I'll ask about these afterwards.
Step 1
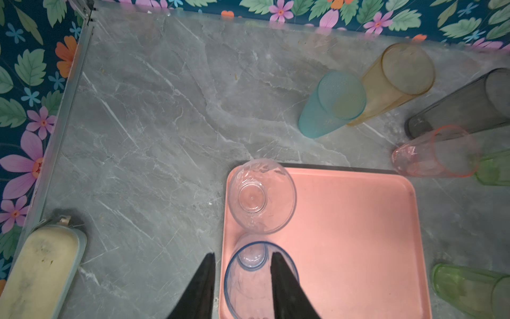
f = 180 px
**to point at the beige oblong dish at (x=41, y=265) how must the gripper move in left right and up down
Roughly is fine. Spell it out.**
left by thirty-one centimetres and down by sixteen centimetres

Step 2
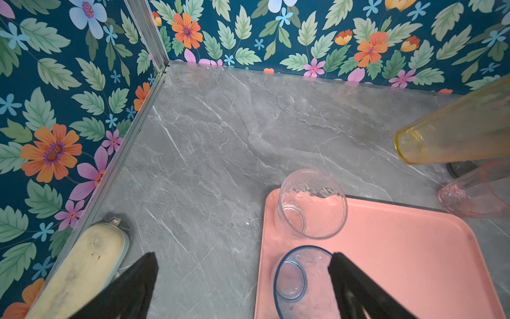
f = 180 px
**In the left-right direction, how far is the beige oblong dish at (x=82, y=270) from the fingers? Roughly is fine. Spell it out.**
left by twenty-five centimetres

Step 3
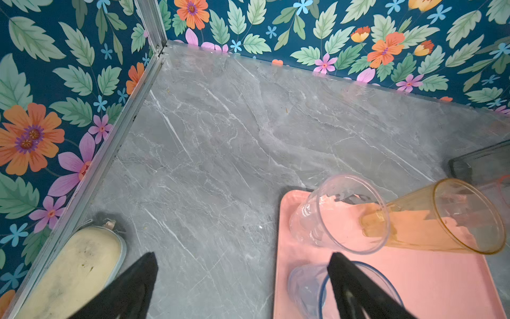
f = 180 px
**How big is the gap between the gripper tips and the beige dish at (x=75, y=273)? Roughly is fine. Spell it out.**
twenty-seven centimetres

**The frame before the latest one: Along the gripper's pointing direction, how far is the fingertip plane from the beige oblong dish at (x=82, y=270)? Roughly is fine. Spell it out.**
eleven centimetres

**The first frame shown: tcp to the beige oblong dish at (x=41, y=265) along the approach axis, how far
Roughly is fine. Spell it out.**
eleven centimetres

